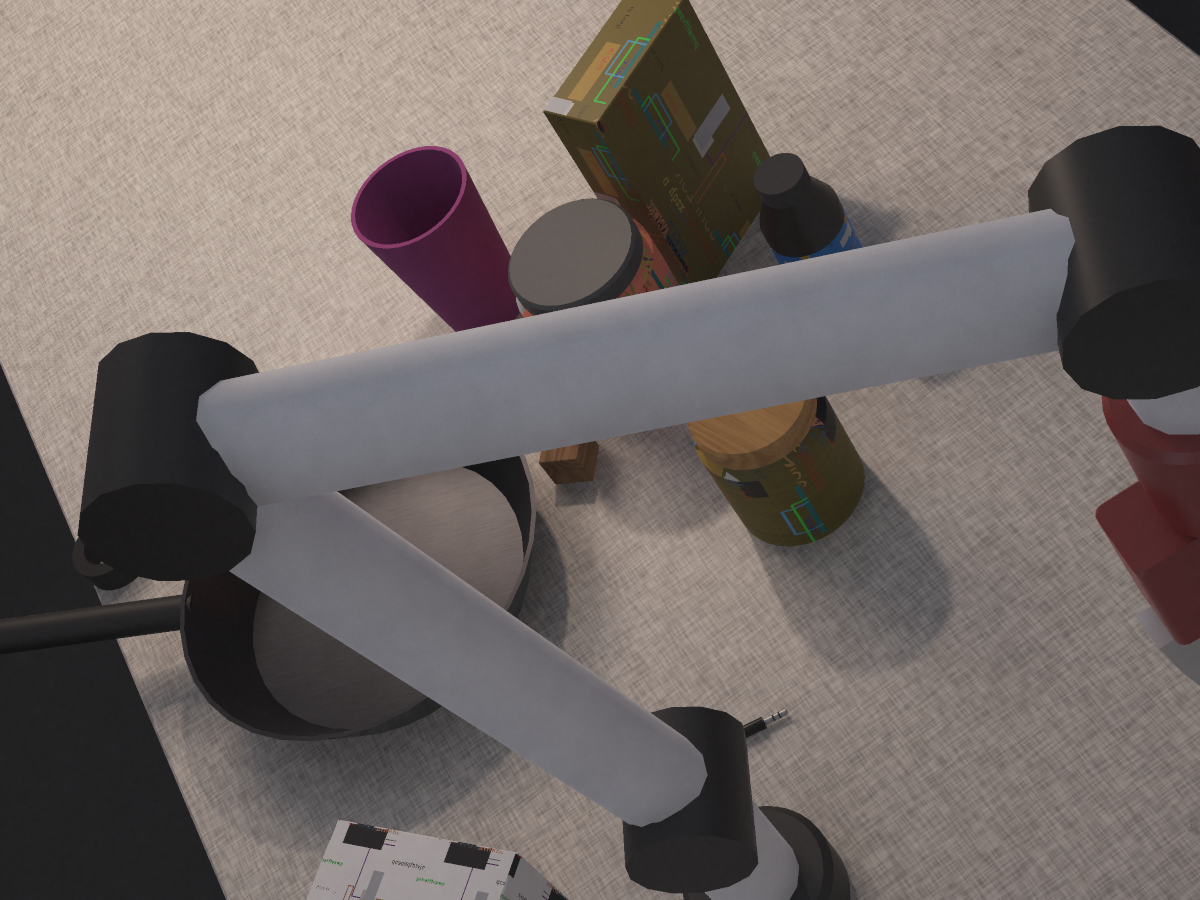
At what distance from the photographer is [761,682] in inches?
45.13

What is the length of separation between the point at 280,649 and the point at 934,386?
0.43 metres

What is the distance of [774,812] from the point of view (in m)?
1.06

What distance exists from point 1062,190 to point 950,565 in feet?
1.59

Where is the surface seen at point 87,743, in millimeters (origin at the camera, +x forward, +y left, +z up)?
(2412, 589, -337)

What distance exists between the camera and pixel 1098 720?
1.05 meters

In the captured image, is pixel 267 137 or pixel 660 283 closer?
pixel 660 283

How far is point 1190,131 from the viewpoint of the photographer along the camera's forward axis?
1234 mm

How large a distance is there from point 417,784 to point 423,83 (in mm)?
572

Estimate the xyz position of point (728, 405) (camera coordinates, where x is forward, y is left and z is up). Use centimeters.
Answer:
(69.6, -4.3, 1.5)

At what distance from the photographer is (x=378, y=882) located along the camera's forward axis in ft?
3.52

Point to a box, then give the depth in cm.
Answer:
(664, 134), 123.9 cm

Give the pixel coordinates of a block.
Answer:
[570,463]

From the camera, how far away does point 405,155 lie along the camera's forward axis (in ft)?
4.36

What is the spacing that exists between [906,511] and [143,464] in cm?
56.7

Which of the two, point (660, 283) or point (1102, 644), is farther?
point (660, 283)

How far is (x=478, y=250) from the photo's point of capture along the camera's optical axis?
131.4 centimetres

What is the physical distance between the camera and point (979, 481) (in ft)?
3.81

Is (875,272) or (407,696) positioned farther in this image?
(407,696)
